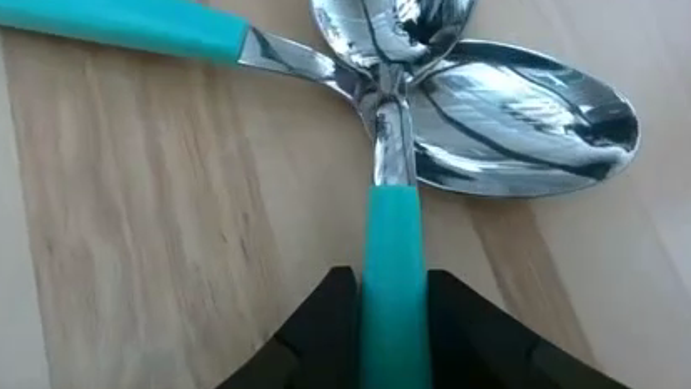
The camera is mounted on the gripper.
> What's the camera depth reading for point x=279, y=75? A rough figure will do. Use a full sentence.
The camera sees point x=279, y=75 at a depth of 10cm.
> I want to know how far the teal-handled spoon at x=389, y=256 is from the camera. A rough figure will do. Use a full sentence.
The camera is separated from the teal-handled spoon at x=389, y=256 by 9cm.
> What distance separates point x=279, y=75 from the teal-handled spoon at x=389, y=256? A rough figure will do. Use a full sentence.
The straight-line distance between point x=279, y=75 and the teal-handled spoon at x=389, y=256 is 4cm.
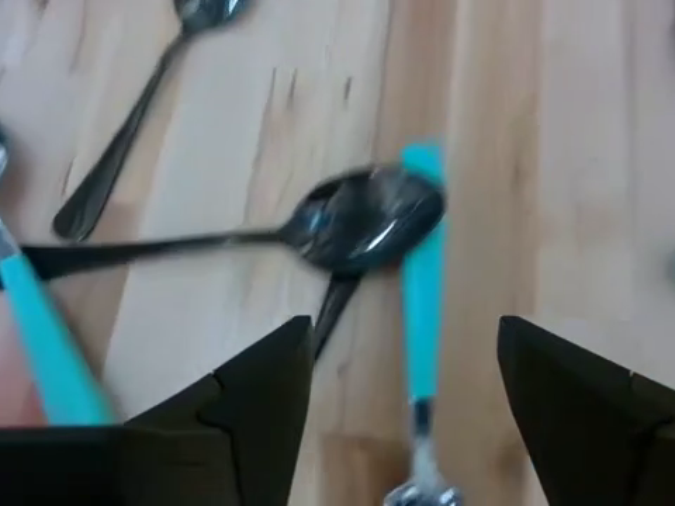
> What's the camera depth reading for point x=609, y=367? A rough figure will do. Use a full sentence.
The camera sees point x=609, y=367 at a depth of 7cm.
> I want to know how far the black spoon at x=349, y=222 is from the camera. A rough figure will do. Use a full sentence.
The camera is separated from the black spoon at x=349, y=222 by 18cm.
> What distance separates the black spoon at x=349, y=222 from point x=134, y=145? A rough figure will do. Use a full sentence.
The straight-line distance between the black spoon at x=349, y=222 and point x=134, y=145 is 11cm.
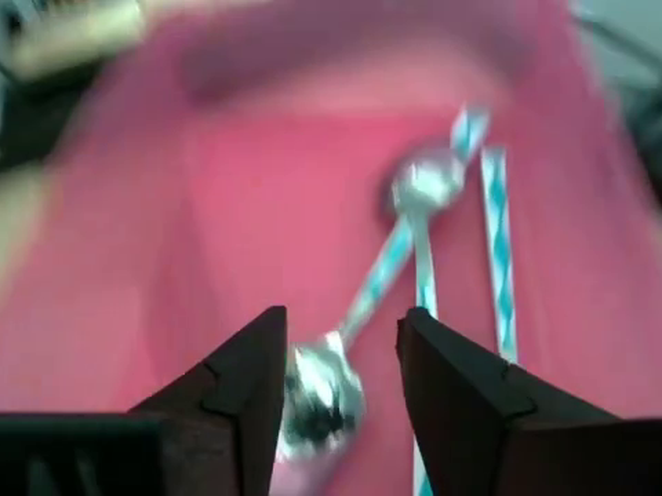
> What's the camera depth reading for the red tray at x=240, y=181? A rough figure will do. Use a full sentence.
The camera sees the red tray at x=240, y=181 at a depth of 23cm.
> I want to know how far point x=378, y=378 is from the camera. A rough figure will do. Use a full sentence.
The camera is separated from point x=378, y=378 by 17cm.
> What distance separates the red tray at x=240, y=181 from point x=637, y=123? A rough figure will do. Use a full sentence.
The straight-line distance between the red tray at x=240, y=181 and point x=637, y=123 is 18cm.
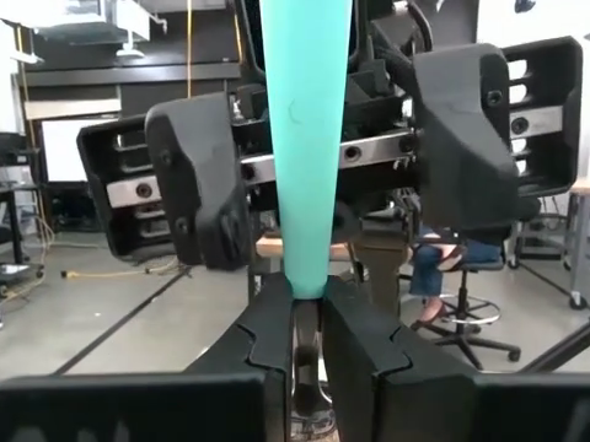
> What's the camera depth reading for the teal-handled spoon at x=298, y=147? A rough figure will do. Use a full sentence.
The camera sees the teal-handled spoon at x=298, y=147 at a depth of 8cm.
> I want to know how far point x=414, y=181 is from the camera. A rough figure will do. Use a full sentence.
The camera is separated from point x=414, y=181 by 16cm.
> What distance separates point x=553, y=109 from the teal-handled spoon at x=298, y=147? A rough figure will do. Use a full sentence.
The straight-line distance between point x=553, y=109 and the teal-handled spoon at x=298, y=147 is 12cm.
